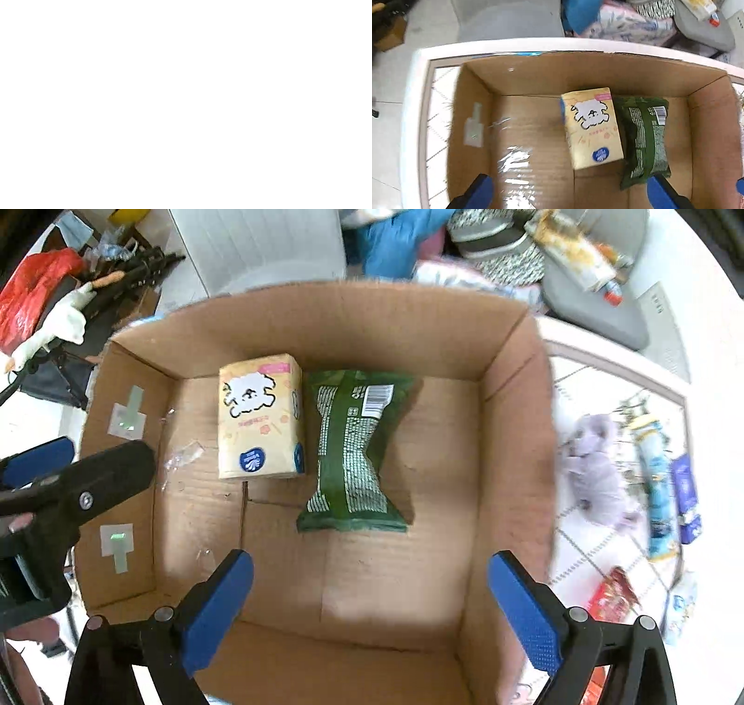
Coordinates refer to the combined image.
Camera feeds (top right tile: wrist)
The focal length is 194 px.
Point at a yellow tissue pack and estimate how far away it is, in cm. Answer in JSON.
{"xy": [592, 127], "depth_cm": 22.8}
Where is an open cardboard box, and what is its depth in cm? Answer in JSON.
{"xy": [599, 69], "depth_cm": 20.6}
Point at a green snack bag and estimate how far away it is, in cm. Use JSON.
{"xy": [647, 139], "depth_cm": 22.7}
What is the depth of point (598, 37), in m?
0.887
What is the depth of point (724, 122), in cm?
20.6
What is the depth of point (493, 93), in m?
0.258
